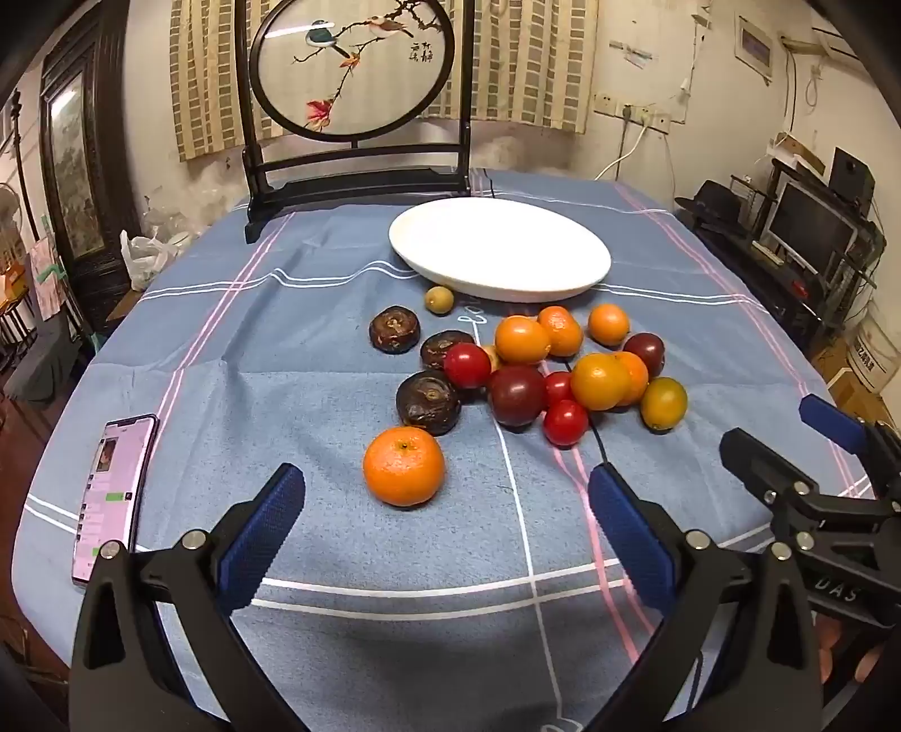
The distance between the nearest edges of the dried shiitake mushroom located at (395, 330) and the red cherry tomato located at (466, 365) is 5.3cm.
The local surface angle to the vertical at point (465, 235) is 85°.
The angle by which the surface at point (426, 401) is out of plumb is 82°.
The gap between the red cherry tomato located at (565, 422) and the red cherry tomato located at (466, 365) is 4.4cm.
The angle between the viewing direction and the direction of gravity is 44°.
